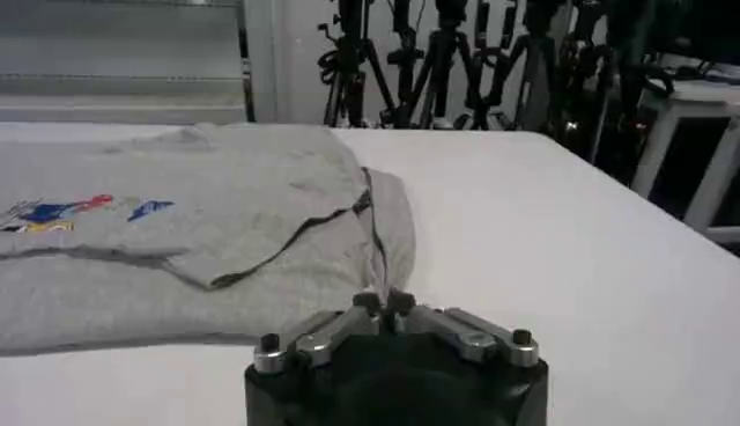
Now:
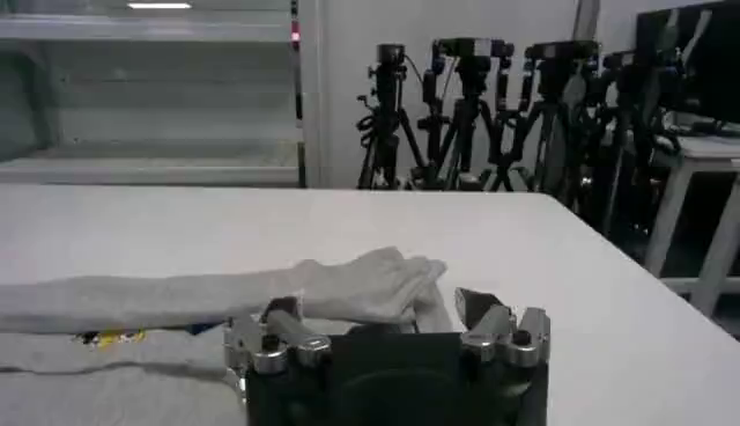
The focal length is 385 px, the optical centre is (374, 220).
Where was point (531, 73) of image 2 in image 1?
[515, 3]
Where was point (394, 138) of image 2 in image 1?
[361, 73]
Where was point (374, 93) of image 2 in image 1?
[336, 20]
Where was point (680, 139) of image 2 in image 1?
[673, 80]
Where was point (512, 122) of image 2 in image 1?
[492, 60]
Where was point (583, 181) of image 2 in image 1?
[568, 126]
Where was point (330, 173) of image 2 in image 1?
[289, 118]
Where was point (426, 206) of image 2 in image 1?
[396, 146]
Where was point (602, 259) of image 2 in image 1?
[621, 209]
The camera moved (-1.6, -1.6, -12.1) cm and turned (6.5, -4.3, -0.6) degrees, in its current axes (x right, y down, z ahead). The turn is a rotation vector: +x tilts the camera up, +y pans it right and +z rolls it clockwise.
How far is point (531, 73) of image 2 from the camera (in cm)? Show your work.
Match in image 1: (515, 3)
Lens distortion: small
Corrected for the turn = (515, 3) rotated by (-6.5, 4.3, 0.6) degrees = (542, 53)
Shift in y = 53 - 73 = -20 px
Pixels from centre = 53 - 220 = -167 px
Depth = (focal length * move down - pixels from centre * move ahead) / shift = (385 * (-1.6) - (-167) * (-12.1)) / (-20) = (-616 - 2020.7) / (-20) = -2636.7 / (-20) = 131.8 cm
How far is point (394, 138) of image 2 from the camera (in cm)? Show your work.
Match in image 1: (361, 73)
Lens distortion: small
Corrected for the turn = (361, 73) rotated by (-6.5, 4.3, 0.6) degrees = (391, 121)
Shift in y = 121 - 138 = -17 px
Pixels from centre = 121 - 220 = -99 px
Depth = (focal length * move down - pixels from centre * move ahead) / shift = (385 * (-1.6) - (-99) * (-12.1)) / (-17) = (-616 - 1197.9) / (-17) = -1813.9 / (-17) = 106.7 cm
